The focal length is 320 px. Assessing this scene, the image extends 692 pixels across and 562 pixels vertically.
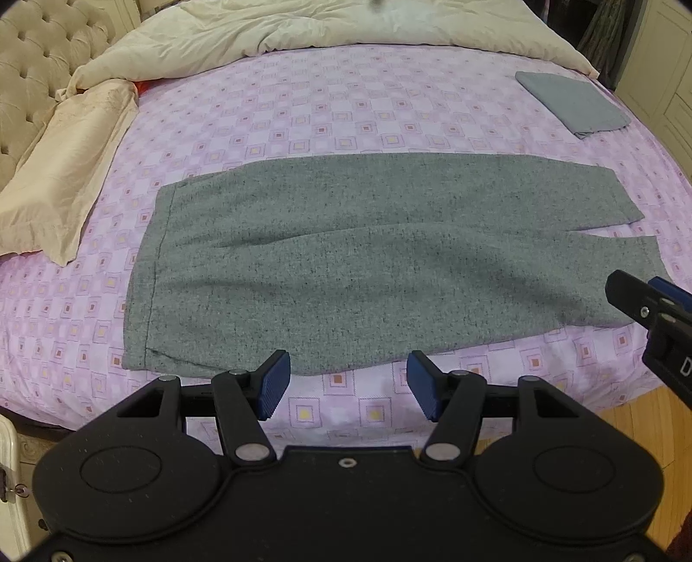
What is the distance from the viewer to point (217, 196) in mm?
431

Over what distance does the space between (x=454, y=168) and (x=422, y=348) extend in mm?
273

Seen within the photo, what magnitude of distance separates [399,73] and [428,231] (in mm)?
461

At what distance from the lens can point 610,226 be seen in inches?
14.94

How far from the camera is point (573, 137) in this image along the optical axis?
47.6cm

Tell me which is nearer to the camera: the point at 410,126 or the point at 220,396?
the point at 220,396

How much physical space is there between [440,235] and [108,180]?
26.33 inches

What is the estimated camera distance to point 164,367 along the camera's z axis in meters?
0.331

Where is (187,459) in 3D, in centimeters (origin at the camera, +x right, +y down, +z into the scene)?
(-3.4, 3.6, 5.4)

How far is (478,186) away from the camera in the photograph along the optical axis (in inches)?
16.35

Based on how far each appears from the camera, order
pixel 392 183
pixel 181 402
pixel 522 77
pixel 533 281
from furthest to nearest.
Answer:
pixel 522 77, pixel 392 183, pixel 533 281, pixel 181 402

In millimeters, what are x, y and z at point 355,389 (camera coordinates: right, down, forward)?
(6, 111, 331)

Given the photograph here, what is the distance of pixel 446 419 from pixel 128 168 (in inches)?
28.59

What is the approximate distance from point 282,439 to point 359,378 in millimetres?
109

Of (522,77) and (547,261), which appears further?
(522,77)

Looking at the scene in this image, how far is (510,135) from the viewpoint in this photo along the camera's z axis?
476 millimetres

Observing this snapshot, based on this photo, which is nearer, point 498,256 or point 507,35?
point 498,256

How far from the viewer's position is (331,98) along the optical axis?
55.0 centimetres

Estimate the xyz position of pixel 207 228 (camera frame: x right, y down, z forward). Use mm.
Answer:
(-194, -78, 407)

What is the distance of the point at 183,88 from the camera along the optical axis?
672mm

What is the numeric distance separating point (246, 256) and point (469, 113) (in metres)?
0.467

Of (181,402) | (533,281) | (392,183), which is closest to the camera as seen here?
(181,402)

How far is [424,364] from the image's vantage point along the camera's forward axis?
4.70 inches
